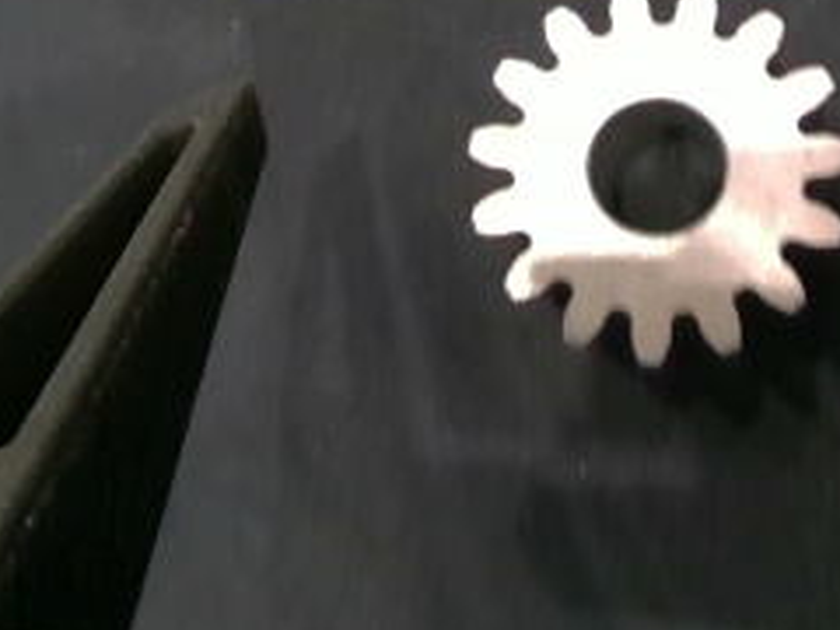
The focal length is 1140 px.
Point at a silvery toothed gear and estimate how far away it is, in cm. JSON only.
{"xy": [673, 68], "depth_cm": 12.5}
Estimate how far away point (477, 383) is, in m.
0.149
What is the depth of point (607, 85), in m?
0.126
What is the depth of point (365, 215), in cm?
15.2
